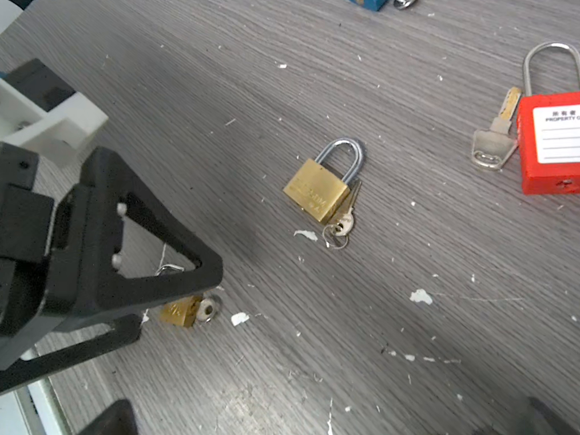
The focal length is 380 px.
The in-plane displacement between the gripper axis and the larger padlock at (x=566, y=138) amounts to 12 centimeters to the right and 3 centimeters up.
In the tool frame, the key at (x=494, y=145) is offset from the fingertips by 10 centimeters to the right, 2 centimeters up and 14 centimeters forward.
Along the gripper's pointing direction, the larger padlock at (x=566, y=138) lies ahead of the fingertips by 12 centimeters.
The z-distance from the camera to the small brass padlock at (x=314, y=188) is 23 centimeters.
